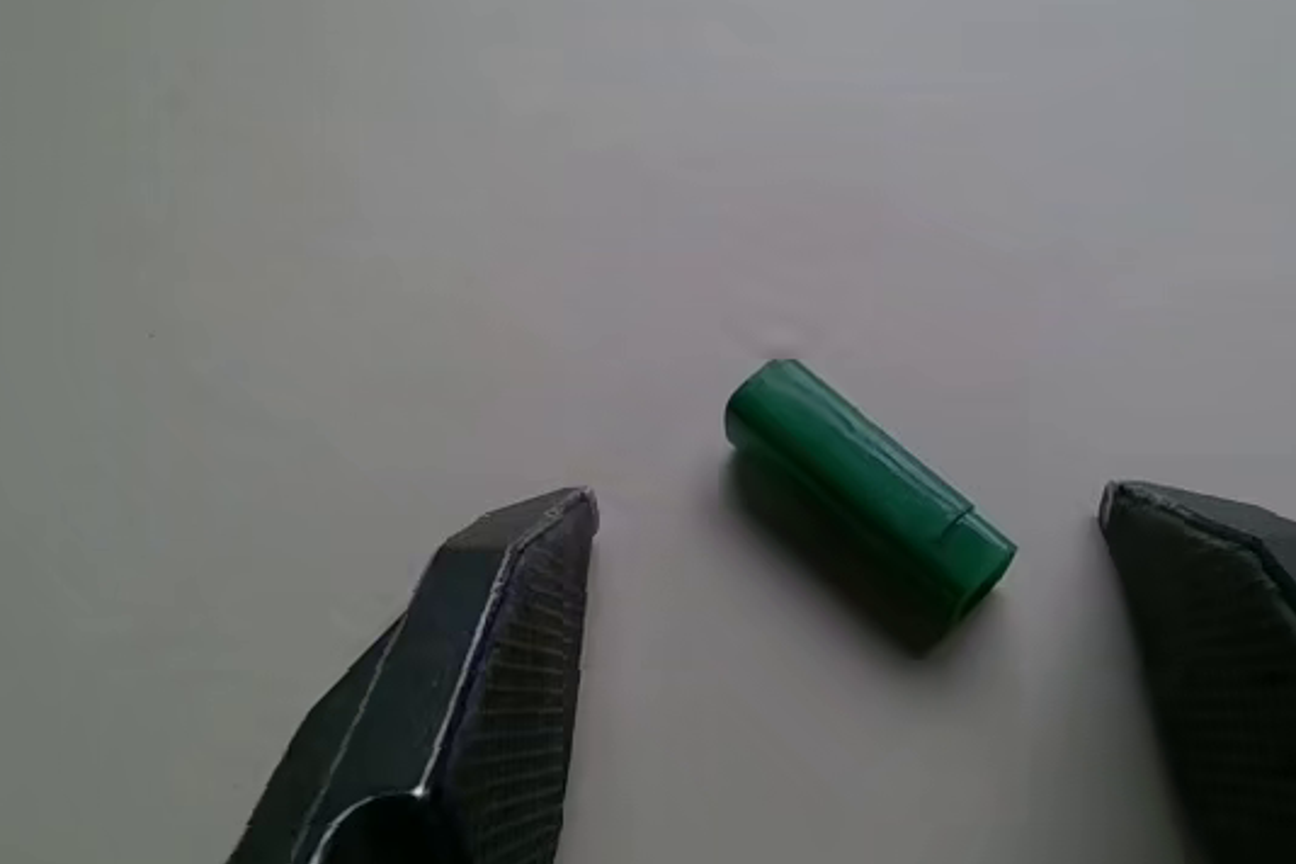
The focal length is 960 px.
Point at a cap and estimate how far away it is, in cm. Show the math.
Pixel: (865, 491)
Edge pixels: (740, 383), (992, 589)
Size in pixels = √((992 − 740)² + (589 − 383)²) = 325 px
Physical size ≈ 3.2 cm
Distance from the camera = focal length × physical size ÷ size in pixels = 960 × 3.2 ÷ 325 = 9.5 cm
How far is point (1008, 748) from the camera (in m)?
0.09
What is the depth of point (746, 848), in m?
0.09
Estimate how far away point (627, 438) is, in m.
0.11
